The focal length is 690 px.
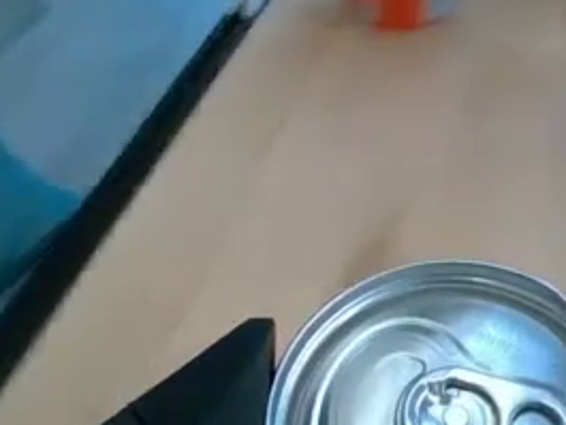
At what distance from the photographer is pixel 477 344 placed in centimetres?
9.5

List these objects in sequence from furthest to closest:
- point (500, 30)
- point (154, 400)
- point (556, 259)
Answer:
point (500, 30) > point (556, 259) > point (154, 400)

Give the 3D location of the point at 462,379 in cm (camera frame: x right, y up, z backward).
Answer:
(2.4, -2.2, -9.0)

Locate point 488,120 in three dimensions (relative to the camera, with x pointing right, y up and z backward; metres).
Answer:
(0.106, 0.047, -0.346)

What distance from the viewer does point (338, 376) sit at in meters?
0.094

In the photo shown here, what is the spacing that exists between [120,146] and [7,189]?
6.0 centimetres

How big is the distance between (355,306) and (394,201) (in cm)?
22.3

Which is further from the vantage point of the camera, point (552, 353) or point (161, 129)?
point (161, 129)

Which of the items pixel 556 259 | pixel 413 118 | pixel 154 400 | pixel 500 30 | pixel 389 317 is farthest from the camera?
pixel 500 30

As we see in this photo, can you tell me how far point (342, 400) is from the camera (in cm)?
9.2

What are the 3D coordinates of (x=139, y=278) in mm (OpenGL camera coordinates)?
(-59, -29, -311)

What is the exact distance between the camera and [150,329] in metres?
0.292

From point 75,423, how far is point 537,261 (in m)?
0.193

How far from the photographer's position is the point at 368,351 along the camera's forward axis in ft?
0.315

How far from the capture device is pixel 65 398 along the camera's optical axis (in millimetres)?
277

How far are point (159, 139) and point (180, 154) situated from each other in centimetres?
1.7

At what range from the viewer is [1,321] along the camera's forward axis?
0.304 metres

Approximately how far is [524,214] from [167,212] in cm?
16.4

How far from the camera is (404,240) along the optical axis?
30.2 cm

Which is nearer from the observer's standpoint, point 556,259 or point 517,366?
point 517,366

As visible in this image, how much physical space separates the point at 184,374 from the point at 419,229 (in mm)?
232

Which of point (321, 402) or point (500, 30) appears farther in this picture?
point (500, 30)

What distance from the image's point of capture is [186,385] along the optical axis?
81 millimetres
